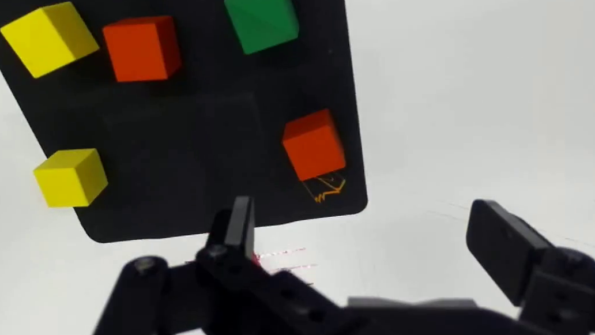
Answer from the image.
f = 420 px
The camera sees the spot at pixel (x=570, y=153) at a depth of 45.7 centimeters.
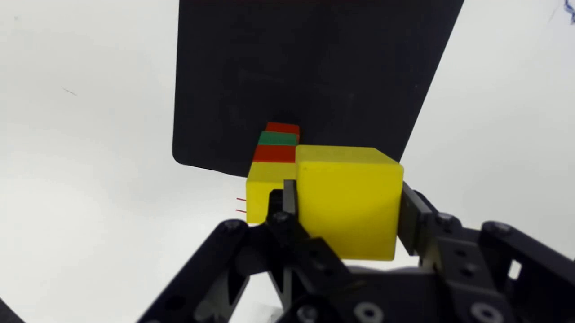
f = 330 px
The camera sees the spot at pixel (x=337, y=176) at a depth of 15.6 centimeters.
